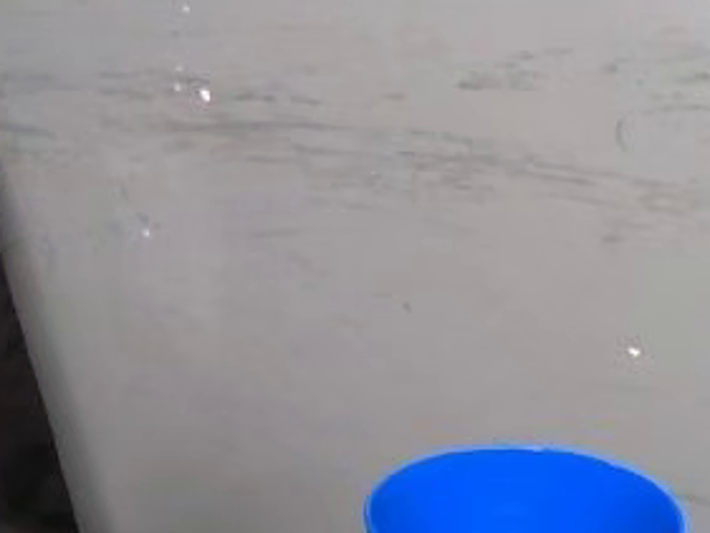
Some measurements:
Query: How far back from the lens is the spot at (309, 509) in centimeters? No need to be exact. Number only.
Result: 81
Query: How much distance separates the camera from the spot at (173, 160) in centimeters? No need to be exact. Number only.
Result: 78
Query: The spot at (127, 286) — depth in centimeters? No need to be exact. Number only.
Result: 86
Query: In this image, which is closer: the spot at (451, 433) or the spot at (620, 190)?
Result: spot at (620, 190)
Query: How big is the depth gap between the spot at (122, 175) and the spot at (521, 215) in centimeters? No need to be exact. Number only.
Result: 20
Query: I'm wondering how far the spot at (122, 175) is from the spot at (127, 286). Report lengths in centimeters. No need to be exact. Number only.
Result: 10
